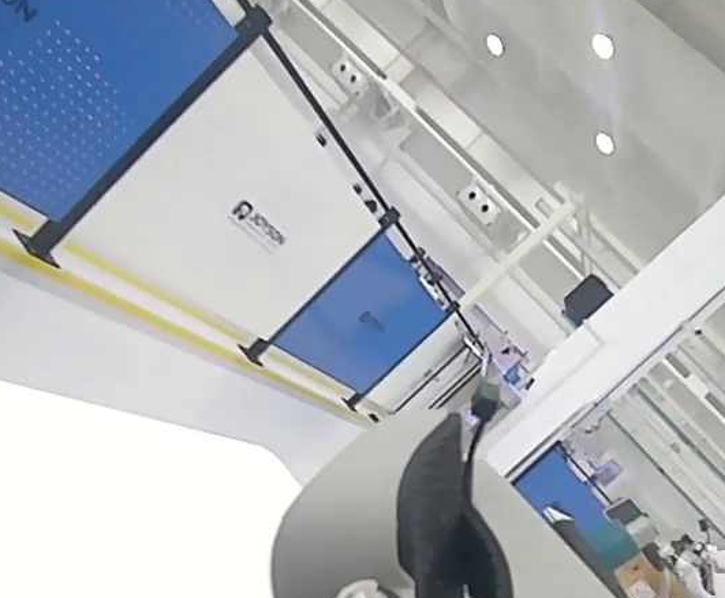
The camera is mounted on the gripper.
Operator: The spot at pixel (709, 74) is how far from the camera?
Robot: 4.61 m
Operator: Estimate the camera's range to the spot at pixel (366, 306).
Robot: 4.33 m
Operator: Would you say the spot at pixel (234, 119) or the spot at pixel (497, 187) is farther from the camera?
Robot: the spot at pixel (497, 187)
